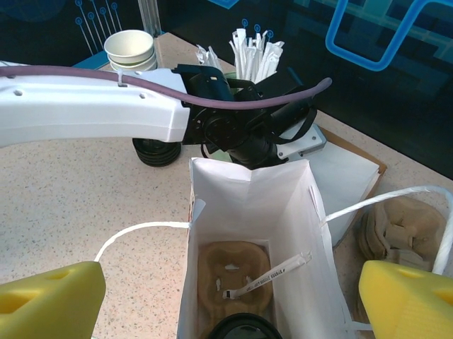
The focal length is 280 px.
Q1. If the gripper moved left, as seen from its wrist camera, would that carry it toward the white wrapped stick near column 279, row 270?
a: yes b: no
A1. b

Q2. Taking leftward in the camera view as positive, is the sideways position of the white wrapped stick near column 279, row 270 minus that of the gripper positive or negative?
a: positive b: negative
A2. b

